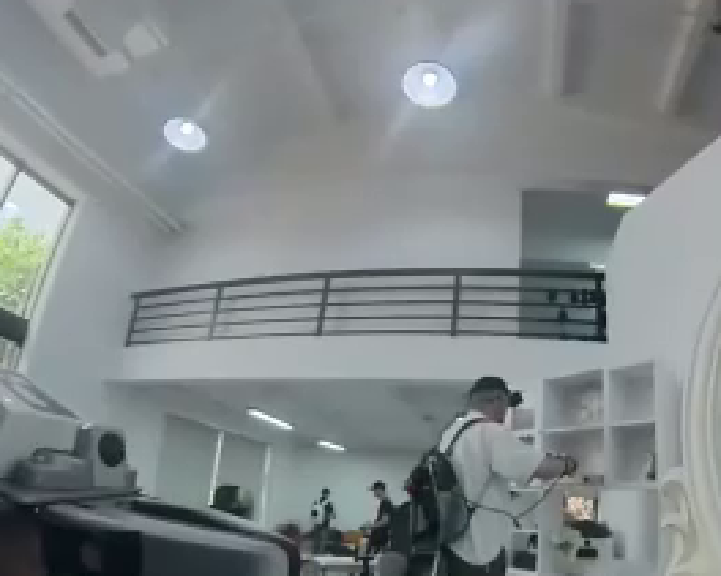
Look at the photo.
[INFO] point x=522, y=118 depth from viewpoint: 4.63 m
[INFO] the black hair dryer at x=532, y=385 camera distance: Not in this picture
[INFO] person (x, y): x=465, y=552
